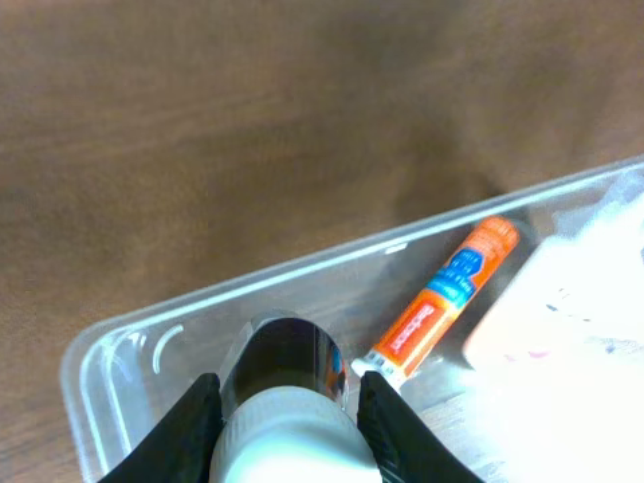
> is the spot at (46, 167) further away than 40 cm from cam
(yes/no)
no
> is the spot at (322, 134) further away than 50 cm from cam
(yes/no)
no
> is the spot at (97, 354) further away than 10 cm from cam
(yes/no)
yes
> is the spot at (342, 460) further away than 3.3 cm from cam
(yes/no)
yes
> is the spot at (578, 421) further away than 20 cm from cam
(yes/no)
yes
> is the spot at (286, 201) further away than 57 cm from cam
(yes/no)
no
